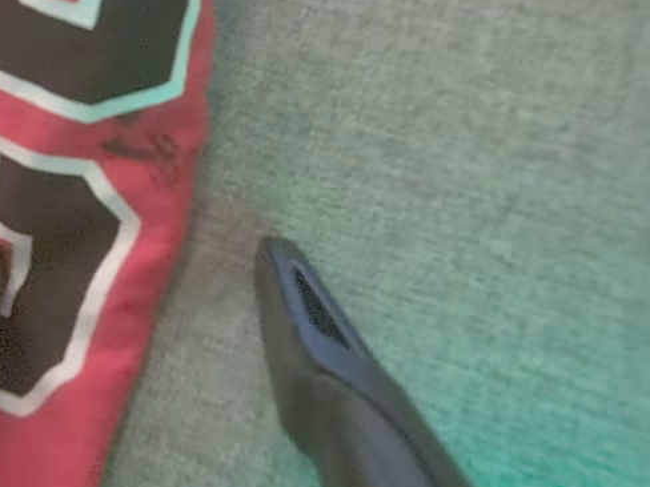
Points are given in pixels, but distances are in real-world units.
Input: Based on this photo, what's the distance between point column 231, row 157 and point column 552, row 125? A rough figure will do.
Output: 4 cm
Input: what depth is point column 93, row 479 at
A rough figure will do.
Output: 9 cm
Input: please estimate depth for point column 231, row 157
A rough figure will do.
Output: 10 cm
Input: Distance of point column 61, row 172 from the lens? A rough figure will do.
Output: 9 cm
